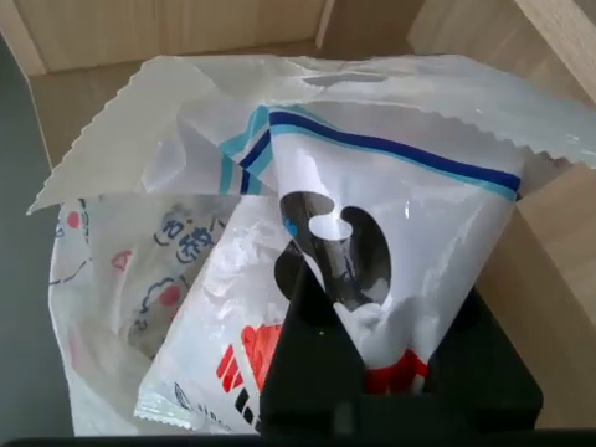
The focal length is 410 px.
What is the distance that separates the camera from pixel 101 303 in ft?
0.909

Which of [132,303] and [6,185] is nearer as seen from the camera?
[132,303]

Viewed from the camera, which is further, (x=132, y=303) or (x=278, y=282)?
(x=132, y=303)

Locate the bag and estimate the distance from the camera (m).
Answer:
(124, 236), 0.306 m

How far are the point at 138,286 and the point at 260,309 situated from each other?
24.9 centimetres

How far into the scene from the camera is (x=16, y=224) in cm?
103.1

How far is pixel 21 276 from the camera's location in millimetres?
993

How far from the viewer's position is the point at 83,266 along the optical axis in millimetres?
267

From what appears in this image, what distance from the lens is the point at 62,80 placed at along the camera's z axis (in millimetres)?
446

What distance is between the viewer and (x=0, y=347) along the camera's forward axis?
0.934 metres

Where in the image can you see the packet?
[410,186]

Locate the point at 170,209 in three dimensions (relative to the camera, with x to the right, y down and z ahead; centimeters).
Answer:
(-10.1, -1.1, 33.4)

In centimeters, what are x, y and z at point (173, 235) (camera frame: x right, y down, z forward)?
(-10.3, 1.0, 34.9)

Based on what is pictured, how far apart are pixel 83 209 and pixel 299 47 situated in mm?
364

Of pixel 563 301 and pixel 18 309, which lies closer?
pixel 563 301

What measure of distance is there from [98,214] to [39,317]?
2.780 feet

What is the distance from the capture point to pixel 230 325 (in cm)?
11.7

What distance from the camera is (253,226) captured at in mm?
119

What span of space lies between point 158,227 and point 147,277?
42 millimetres
